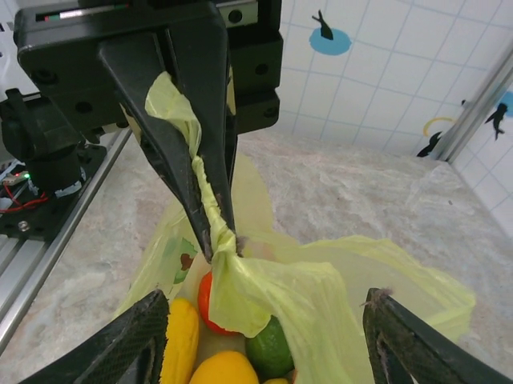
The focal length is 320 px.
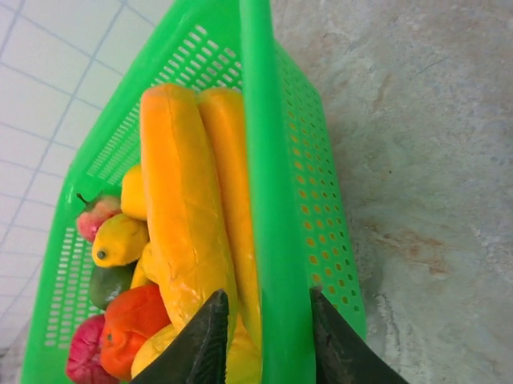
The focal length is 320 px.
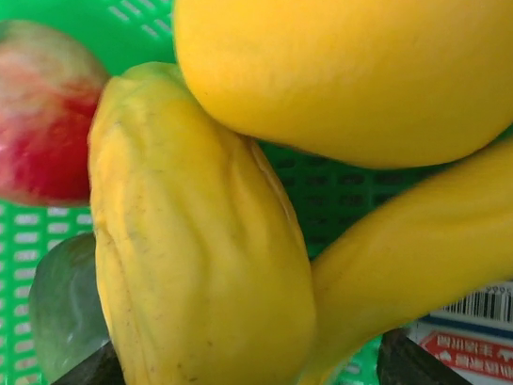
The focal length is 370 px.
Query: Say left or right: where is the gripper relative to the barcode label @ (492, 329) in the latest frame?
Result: left
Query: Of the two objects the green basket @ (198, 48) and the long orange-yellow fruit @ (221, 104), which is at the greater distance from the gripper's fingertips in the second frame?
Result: green basket
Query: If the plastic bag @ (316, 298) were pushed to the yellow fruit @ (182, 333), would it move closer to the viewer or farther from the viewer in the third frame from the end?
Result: farther
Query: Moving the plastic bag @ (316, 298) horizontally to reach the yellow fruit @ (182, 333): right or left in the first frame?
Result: left
